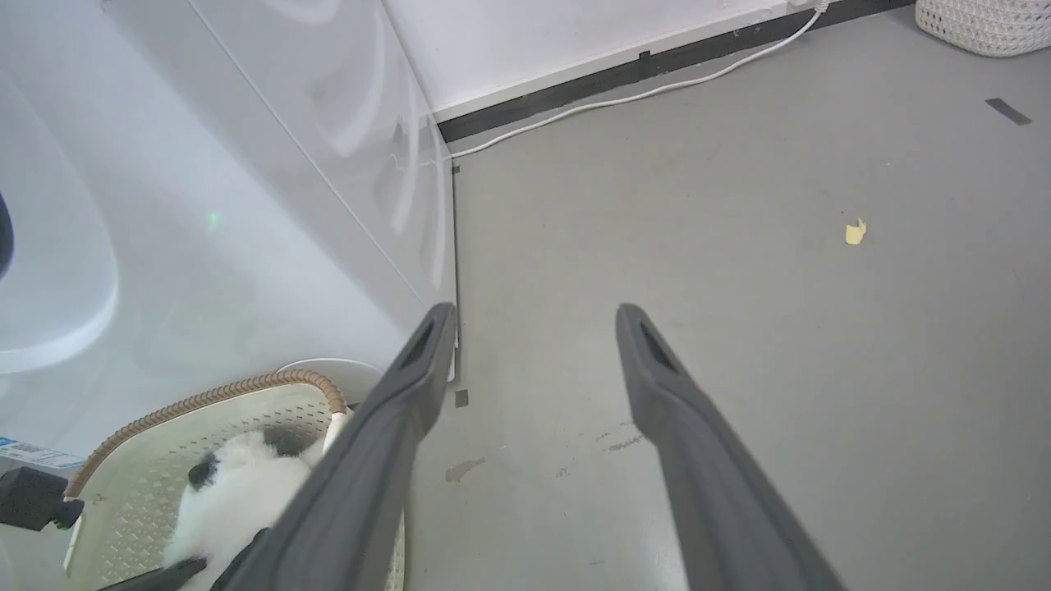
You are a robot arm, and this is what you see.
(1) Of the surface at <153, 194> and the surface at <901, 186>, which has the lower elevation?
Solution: the surface at <901, 186>
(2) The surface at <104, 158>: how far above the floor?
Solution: around 36.4 centimeters
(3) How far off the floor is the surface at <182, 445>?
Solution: around 11.0 centimeters
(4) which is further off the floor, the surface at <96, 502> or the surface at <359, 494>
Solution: the surface at <359, 494>
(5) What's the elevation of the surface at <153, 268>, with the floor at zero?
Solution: around 29.0 centimeters
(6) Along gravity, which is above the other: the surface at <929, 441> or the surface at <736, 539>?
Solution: the surface at <736, 539>
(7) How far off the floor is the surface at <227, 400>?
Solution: around 14.7 centimeters
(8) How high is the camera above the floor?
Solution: around 43.0 centimeters
